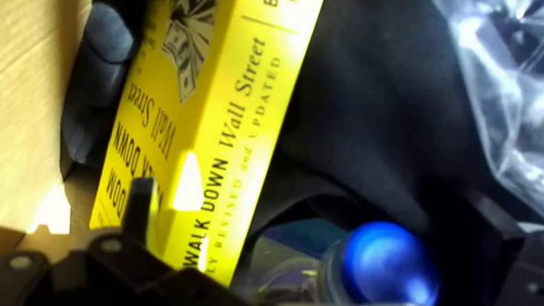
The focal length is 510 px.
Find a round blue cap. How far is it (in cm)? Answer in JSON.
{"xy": [387, 269], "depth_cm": 15.5}
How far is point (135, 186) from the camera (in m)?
0.148
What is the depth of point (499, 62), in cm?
15.2
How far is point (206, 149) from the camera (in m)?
0.178
